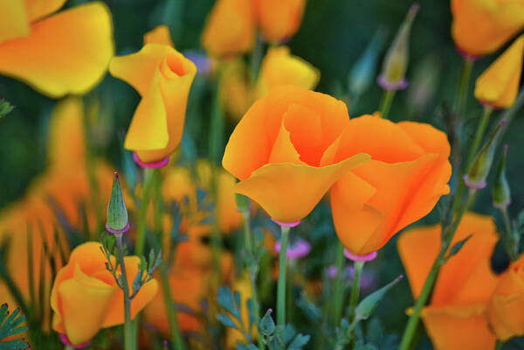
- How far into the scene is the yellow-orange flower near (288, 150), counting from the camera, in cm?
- Approximately 28.2 cm.
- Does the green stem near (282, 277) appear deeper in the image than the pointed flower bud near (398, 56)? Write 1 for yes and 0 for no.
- 0
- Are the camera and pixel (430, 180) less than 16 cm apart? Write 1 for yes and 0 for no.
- 0
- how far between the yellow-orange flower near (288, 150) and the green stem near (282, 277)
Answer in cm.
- Approximately 4.6 cm.
